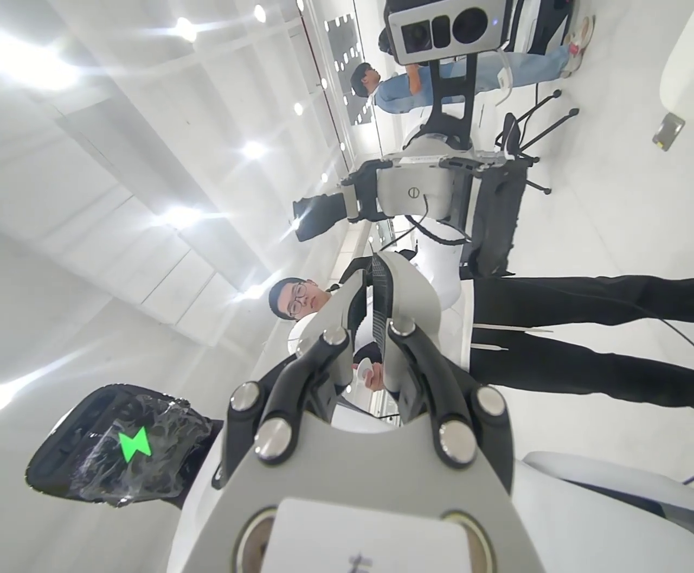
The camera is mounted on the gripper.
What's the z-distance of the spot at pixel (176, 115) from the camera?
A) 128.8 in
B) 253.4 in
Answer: A
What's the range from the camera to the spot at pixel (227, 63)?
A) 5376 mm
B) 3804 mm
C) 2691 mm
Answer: B
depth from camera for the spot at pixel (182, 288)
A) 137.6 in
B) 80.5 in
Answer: A
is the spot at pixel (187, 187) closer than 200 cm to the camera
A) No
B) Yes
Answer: A
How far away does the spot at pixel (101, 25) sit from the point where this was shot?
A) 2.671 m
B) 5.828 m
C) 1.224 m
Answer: A
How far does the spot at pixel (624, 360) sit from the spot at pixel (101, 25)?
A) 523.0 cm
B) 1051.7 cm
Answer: A
